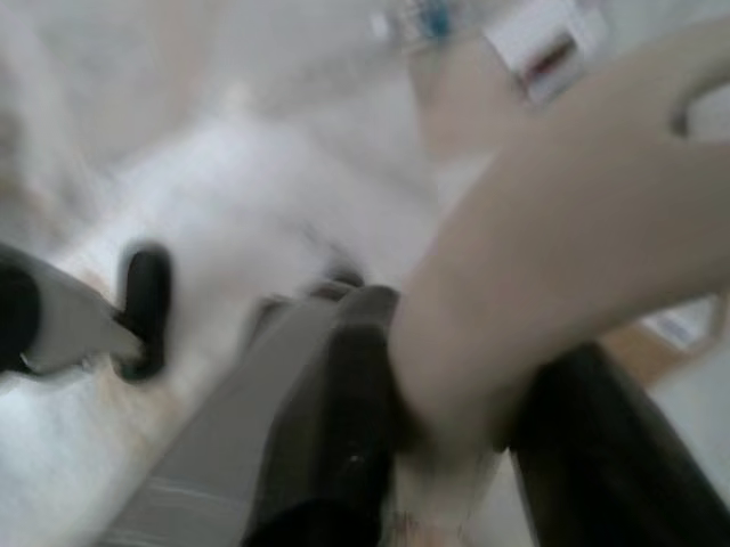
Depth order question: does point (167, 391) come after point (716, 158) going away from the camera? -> yep
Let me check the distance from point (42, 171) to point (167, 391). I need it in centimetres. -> 35.7 centimetres
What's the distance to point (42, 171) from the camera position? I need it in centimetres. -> 64.4 centimetres
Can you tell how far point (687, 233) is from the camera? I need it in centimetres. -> 6.5 centimetres
